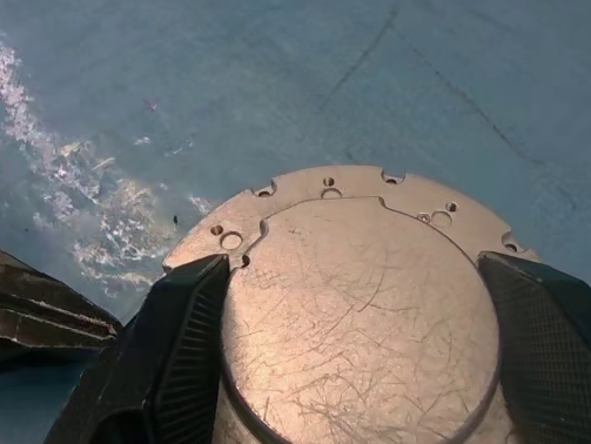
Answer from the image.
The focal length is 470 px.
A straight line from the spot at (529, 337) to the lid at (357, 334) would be 3 centimetres long.
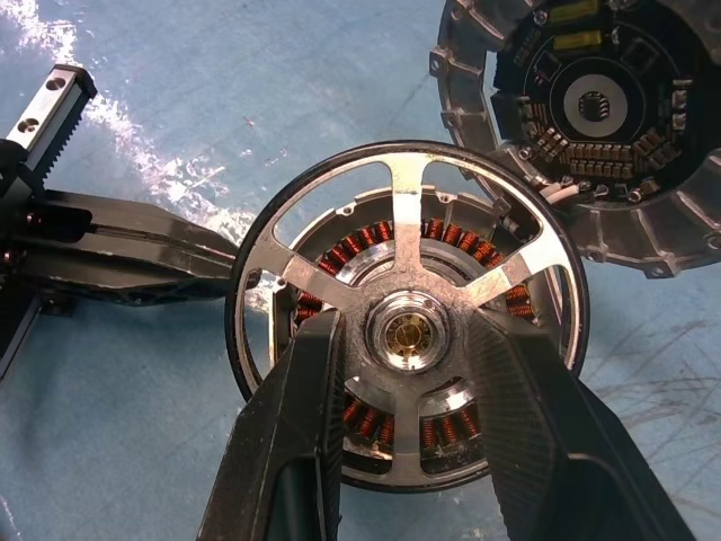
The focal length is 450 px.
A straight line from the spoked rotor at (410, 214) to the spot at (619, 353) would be 12 centimetres long.
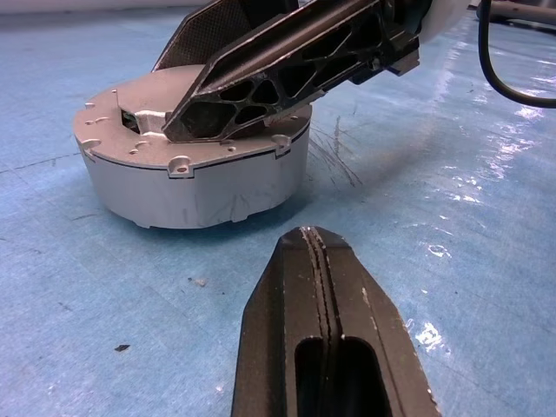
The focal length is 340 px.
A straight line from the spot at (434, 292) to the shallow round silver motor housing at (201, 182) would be 9 centimetres long.
